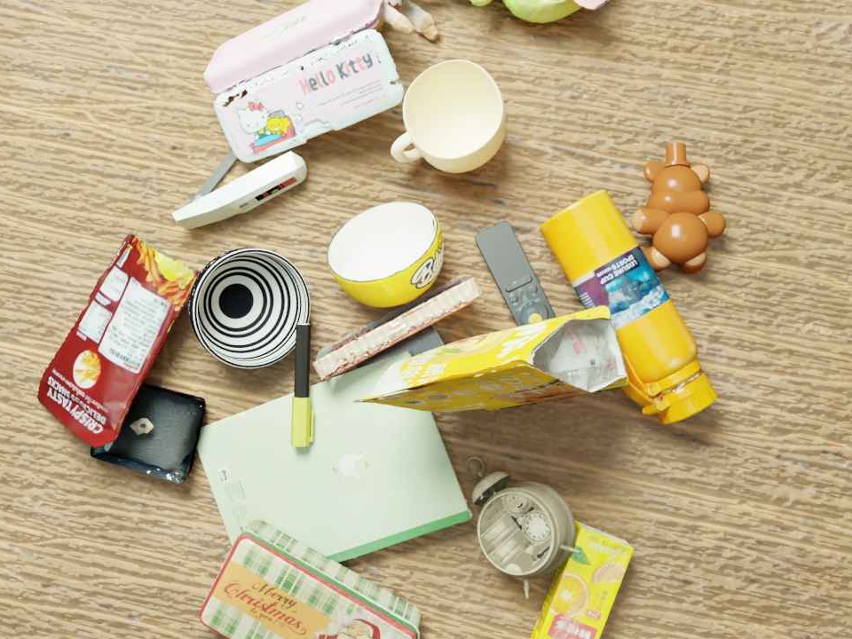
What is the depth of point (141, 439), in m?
0.84
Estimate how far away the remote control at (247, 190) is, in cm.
85.0
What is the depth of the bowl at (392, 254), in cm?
81.8
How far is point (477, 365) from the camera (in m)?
0.68
